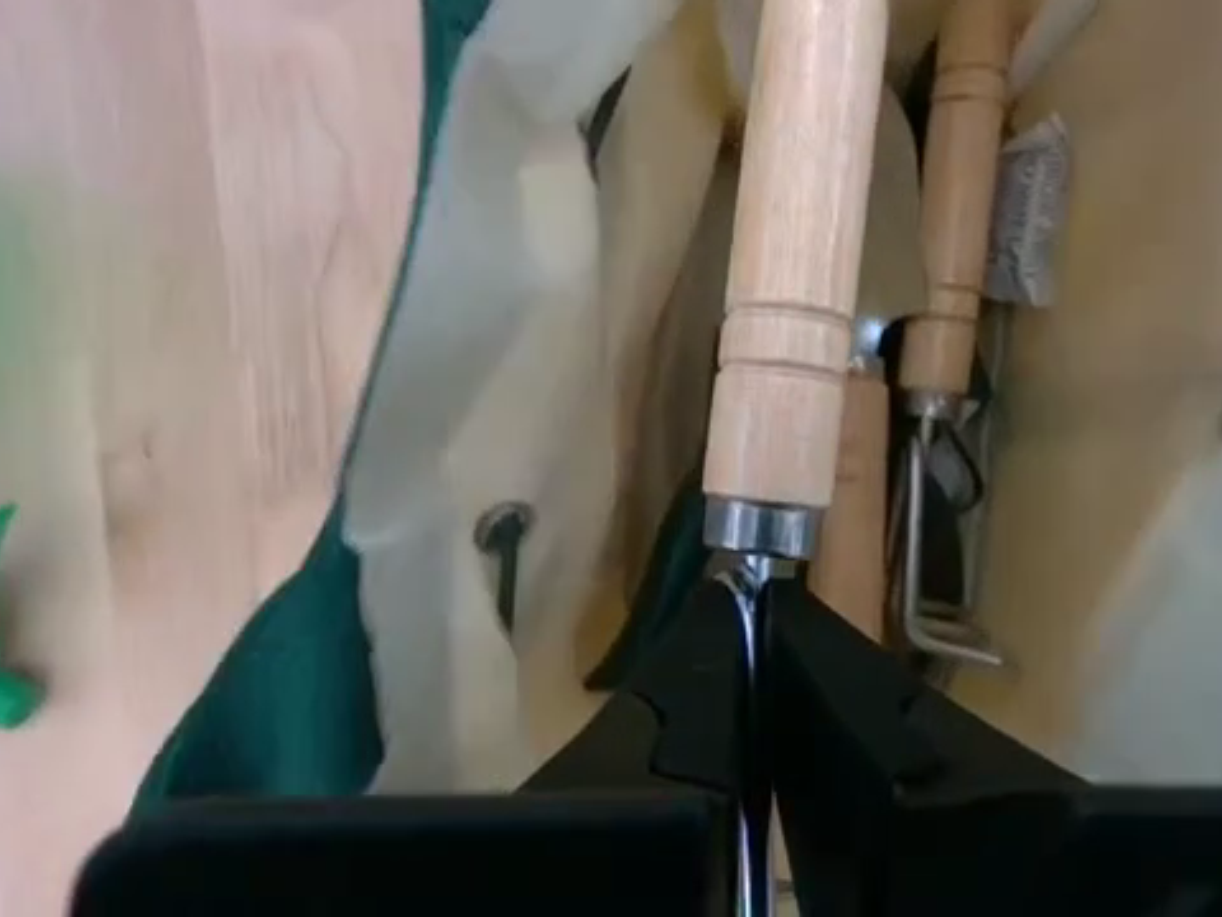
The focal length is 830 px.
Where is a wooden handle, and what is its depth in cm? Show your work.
Pixel: (818, 59)
Opposite edges: (734, 240), (858, 256)
Apparent size = √((858 − 734)² + (256 − 240)²) = 125 px
Real size ≈ 1.5 cm
Depth = focal length × real size ÷ apparent size = 830 × 1.5 ÷ 125 = 10.0 cm
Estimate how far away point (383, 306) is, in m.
0.24
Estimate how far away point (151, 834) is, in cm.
3.5
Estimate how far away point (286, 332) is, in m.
0.24
